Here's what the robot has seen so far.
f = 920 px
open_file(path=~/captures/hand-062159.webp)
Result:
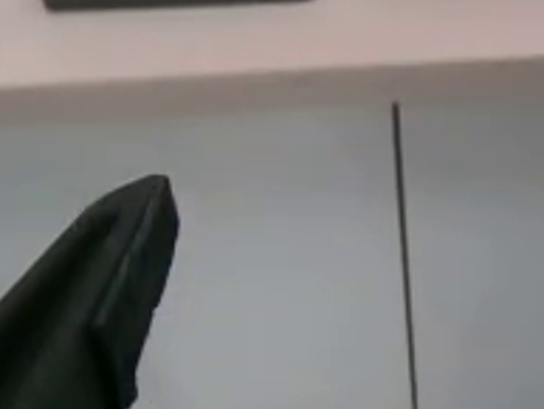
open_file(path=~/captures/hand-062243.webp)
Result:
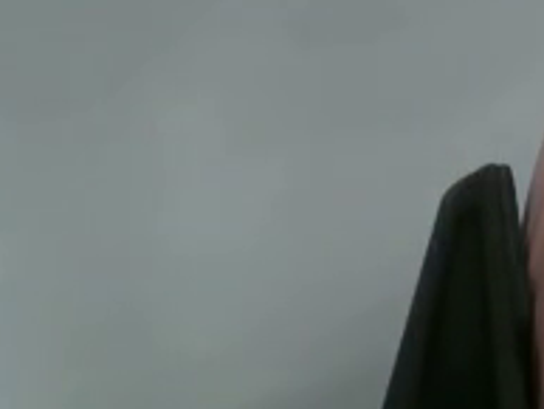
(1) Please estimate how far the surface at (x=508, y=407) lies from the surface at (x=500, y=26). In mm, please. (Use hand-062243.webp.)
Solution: About 302 mm
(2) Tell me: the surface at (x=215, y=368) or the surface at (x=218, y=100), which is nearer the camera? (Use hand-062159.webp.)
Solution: The surface at (x=218, y=100)
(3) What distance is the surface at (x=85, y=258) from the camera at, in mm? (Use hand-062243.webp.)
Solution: About 376 mm
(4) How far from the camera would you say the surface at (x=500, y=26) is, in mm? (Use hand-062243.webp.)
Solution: About 356 mm
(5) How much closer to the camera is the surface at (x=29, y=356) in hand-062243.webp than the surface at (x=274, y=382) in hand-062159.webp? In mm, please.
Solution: 68 mm
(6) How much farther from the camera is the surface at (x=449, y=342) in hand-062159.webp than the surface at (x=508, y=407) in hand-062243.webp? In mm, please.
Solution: 380 mm
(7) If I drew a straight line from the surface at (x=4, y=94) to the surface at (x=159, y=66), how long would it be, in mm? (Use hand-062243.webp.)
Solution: About 47 mm
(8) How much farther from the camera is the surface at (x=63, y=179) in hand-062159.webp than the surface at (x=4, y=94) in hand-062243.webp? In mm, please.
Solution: 108 mm
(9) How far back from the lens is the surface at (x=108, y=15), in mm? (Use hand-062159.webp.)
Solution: About 404 mm
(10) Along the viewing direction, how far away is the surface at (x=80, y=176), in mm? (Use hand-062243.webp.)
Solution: About 338 mm
